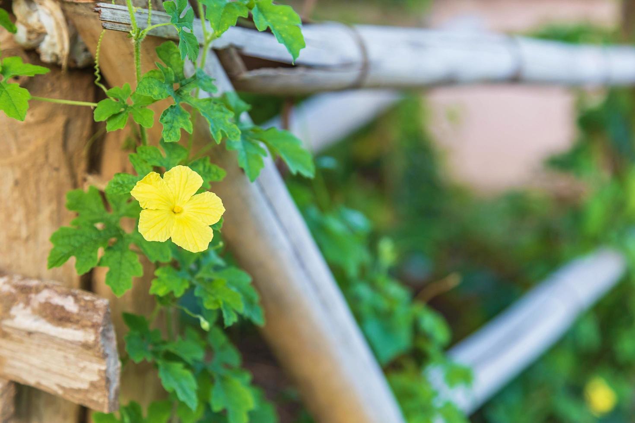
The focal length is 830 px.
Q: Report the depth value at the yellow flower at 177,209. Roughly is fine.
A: Maybe 38 cm.
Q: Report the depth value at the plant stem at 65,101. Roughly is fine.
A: Maybe 43 cm.
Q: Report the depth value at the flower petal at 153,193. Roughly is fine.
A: Maybe 38 cm.
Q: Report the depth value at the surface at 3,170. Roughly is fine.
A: Maybe 47 cm.
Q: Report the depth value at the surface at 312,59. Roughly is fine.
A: Maybe 58 cm.
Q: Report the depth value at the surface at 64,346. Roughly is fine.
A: Maybe 45 cm.
